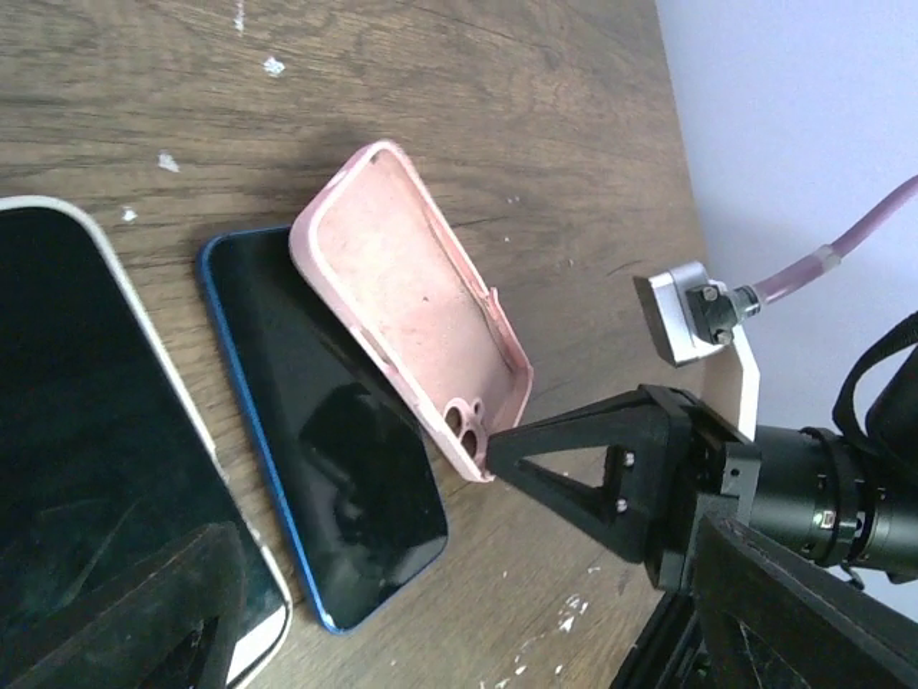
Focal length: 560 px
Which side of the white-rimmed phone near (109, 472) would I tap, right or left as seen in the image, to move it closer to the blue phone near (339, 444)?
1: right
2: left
2: left

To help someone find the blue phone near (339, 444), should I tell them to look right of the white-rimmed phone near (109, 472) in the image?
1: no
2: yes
2: yes

